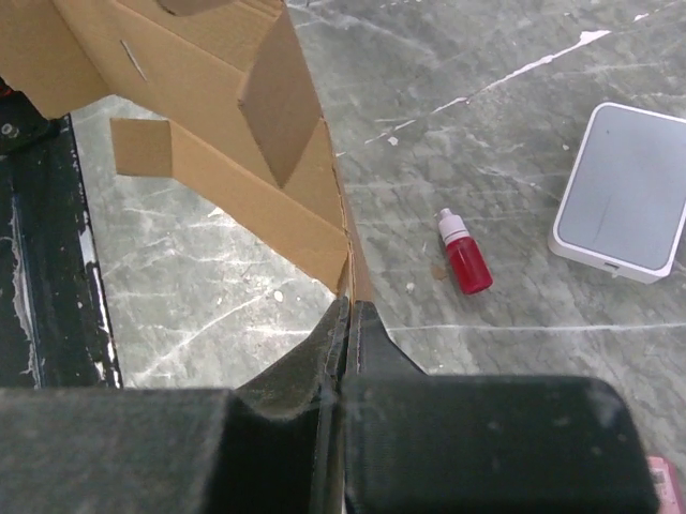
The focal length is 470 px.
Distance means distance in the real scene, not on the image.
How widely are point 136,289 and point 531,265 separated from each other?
0.293 meters

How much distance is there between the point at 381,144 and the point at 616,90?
17.1cm

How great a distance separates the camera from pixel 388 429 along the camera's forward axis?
3.2cm

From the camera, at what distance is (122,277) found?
0.376 metres

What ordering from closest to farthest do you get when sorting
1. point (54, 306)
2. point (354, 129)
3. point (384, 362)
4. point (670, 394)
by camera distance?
point (384, 362) → point (670, 394) → point (354, 129) → point (54, 306)

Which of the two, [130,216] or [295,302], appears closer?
[295,302]

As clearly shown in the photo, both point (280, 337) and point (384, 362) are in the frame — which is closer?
point (384, 362)

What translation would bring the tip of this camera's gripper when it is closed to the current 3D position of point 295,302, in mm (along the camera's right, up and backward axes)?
(-37, -14, -184)

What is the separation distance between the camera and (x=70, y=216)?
1.326 ft

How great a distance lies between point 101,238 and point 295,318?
0.185 meters

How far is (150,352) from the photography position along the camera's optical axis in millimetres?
353

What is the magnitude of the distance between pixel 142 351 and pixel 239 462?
352 millimetres

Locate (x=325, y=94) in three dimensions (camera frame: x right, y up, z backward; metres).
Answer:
(-0.014, 0.130, -0.372)

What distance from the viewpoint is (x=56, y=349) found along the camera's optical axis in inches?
14.70

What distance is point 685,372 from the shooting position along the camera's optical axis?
0.260 meters

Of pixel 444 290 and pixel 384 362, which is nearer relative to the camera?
pixel 384 362

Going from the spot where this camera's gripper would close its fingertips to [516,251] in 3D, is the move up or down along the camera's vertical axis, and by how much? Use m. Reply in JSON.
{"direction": "up", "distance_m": 0.022}

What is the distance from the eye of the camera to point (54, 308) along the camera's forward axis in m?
0.384

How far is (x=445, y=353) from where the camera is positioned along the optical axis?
0.978ft

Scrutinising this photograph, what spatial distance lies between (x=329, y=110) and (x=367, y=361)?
306 millimetres

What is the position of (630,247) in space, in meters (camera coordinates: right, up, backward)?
(0.171, 0.005, -0.265)

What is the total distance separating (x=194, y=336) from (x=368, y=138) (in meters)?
0.195

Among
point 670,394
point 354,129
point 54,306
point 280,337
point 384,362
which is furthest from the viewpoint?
point 54,306

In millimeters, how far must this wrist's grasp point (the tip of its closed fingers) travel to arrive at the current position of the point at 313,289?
184

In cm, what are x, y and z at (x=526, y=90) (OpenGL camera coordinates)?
(13.4, 12.2, -32.9)

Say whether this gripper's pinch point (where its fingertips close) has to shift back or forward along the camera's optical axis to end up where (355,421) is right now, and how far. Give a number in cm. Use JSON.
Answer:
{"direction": "back", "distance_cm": 11.7}

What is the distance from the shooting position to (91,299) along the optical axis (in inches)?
14.88
